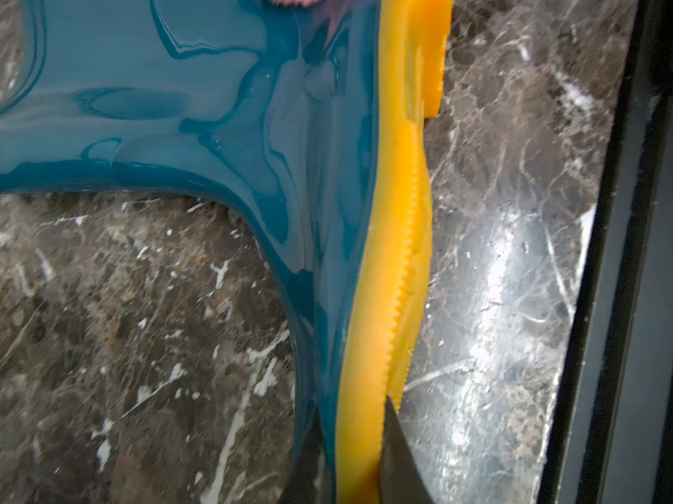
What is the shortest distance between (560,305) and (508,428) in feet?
0.205

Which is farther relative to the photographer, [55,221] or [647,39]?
[55,221]

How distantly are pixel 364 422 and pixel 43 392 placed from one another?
0.215 m

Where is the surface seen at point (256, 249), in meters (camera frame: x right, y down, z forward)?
(-0.046, -0.002, 0.166)

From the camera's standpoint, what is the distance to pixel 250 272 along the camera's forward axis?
164 millimetres

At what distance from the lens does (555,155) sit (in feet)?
0.481

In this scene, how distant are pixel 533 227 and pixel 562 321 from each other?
0.152 feet

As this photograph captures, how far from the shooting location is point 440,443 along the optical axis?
0.448ft

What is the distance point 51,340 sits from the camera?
7.03 inches

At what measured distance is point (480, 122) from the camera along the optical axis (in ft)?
0.509

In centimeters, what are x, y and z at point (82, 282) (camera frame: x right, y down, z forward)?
(-15.5, 1.7, 18.1)

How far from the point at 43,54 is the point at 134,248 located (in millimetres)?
139

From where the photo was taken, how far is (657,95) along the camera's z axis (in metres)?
0.141

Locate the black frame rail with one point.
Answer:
(649,305)

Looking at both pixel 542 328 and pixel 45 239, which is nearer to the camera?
pixel 542 328

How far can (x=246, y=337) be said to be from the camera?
15.9 centimetres

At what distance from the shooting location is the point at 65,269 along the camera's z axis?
18.4cm

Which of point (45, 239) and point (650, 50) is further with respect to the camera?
point (45, 239)
